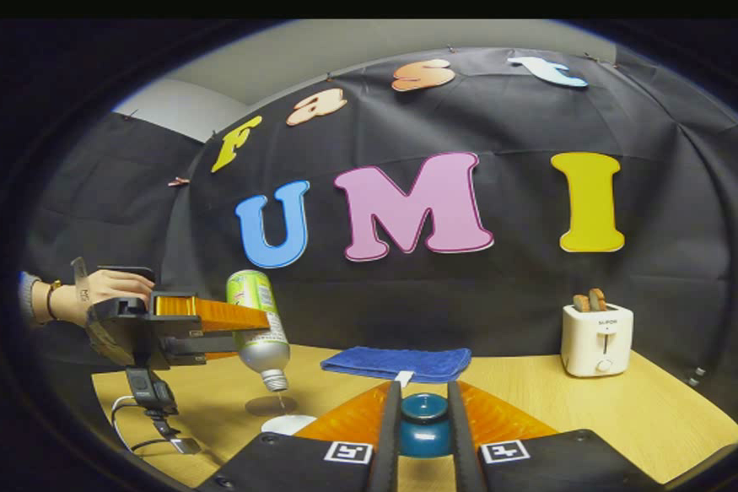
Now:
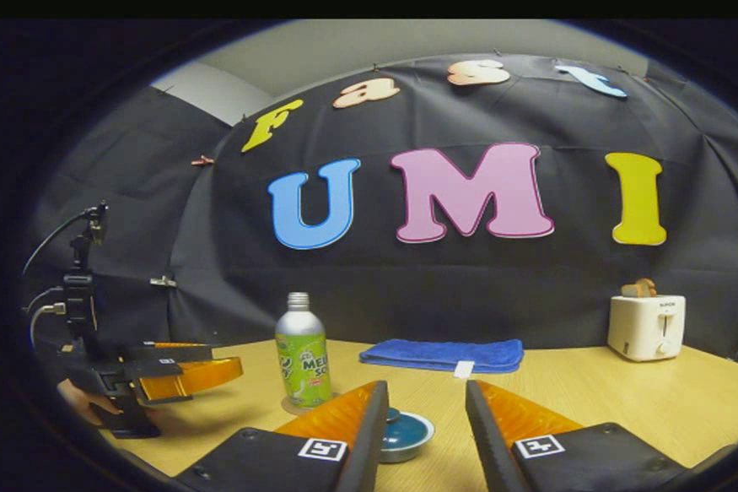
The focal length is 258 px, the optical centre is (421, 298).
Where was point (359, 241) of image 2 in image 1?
[315, 260]
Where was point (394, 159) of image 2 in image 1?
[338, 180]
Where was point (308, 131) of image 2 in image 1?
[265, 150]
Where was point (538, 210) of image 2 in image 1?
[476, 223]
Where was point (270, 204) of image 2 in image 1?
[238, 226]
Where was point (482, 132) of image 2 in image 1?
[423, 142]
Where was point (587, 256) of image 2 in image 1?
[533, 267]
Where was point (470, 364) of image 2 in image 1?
[409, 374]
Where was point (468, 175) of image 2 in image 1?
[405, 191]
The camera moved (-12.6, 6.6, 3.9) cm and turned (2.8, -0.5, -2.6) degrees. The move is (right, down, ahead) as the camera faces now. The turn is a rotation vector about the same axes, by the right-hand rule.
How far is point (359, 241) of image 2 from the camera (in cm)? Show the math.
In image 1: (315, 260)
Lens distortion: too large to triangulate
Depth by eye ≈ 63.9 cm
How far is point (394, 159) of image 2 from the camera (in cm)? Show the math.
In image 1: (338, 180)
Lens distortion: too large to triangulate
Depth by eye ≈ 54.7 cm
